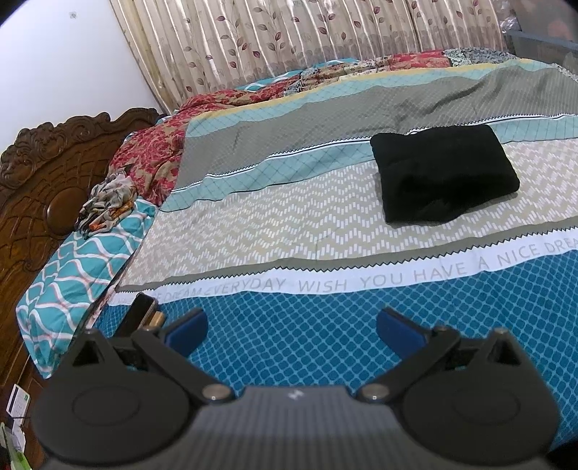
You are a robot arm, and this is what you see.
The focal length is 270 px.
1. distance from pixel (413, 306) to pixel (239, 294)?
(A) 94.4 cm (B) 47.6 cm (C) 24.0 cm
C
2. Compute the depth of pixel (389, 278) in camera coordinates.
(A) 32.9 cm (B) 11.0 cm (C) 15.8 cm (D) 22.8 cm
A
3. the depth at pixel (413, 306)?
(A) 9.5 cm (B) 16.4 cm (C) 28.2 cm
C
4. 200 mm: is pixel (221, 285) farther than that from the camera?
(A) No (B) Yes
B
